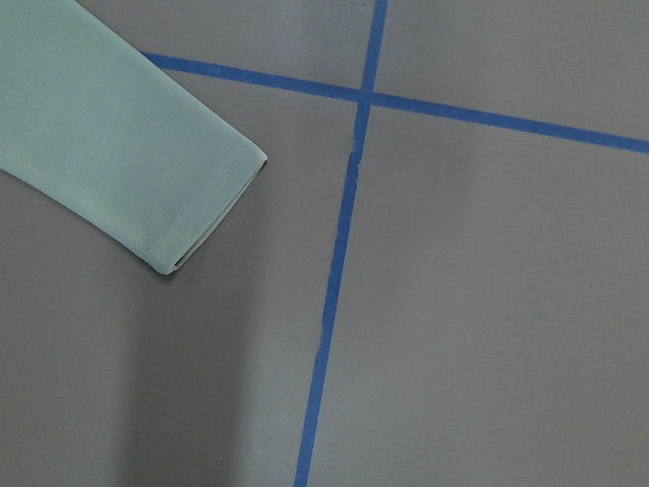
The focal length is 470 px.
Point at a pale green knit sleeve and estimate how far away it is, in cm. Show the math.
Pixel: (102, 132)
Opposite edges: (45, 193), (149, 61)
Span in pixels = √((149 - 45)² + (193 - 61)²) = 168 px
Real span ≈ 13.0 cm
Depth = focal length · real span / span in pixels = 470 · 13.0 / 168 = 36.4 cm
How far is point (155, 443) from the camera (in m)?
0.37
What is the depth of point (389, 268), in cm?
37.2
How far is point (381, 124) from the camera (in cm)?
37.2
